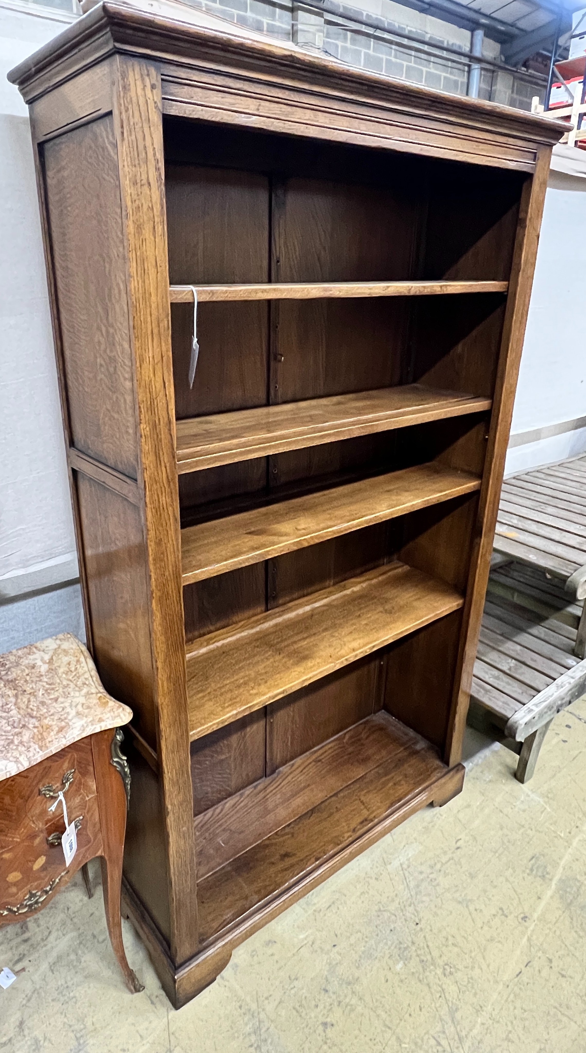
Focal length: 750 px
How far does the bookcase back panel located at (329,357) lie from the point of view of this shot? 1.65m
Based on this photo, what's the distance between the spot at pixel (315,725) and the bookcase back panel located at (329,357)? 0.99m
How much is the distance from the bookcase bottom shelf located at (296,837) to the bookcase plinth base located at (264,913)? 0.21m
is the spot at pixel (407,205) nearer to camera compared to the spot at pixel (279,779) yes
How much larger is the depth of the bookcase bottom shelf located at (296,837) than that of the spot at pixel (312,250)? 0.25m
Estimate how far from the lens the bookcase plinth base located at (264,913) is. 1.62m
